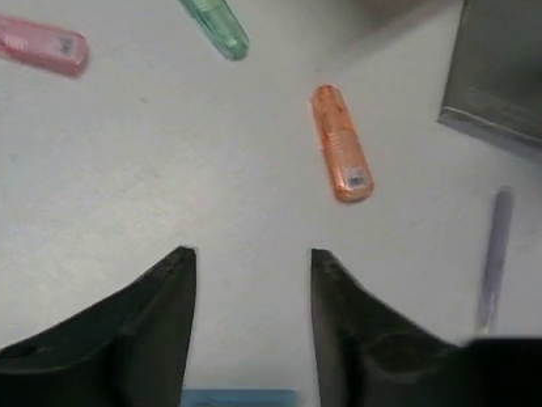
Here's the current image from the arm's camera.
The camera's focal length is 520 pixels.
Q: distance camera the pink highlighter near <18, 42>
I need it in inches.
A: 12.9
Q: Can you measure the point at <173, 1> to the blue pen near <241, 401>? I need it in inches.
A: 10.9
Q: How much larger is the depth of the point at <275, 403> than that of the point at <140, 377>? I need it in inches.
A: 9.0
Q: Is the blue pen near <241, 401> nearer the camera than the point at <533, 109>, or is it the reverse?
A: blue pen near <241, 401>
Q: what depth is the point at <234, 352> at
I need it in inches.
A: 12.7
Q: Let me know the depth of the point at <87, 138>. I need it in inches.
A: 13.2
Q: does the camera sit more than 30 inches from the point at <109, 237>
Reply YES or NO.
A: NO
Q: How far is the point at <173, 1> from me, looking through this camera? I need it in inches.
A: 14.6
